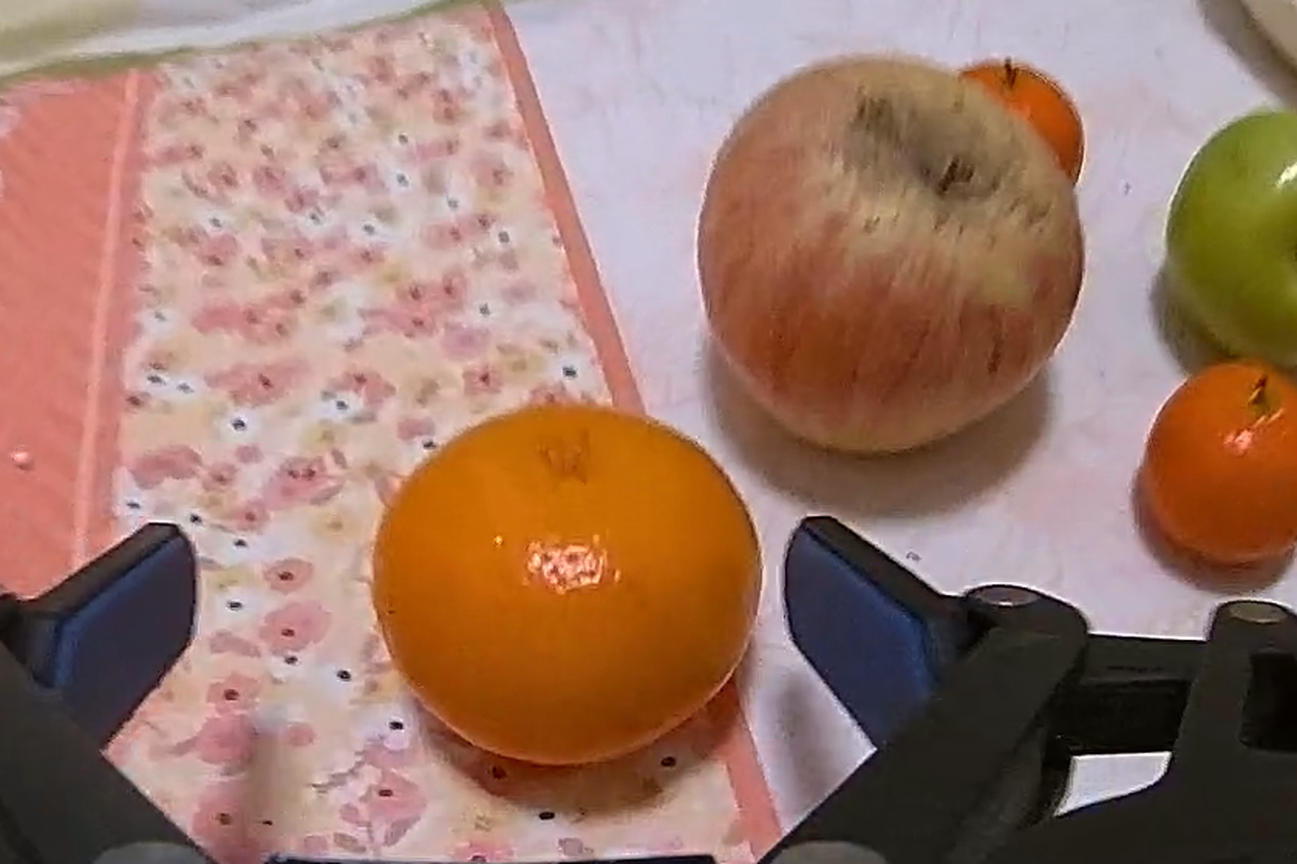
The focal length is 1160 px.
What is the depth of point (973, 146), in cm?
18.7
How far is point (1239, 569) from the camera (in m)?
0.179
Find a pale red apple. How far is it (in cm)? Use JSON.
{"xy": [892, 248], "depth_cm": 17.1}
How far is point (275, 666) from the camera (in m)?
0.193
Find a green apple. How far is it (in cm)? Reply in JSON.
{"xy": [1279, 241], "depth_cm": 18.7}
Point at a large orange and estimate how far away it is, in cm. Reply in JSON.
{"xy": [566, 575], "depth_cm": 15.0}
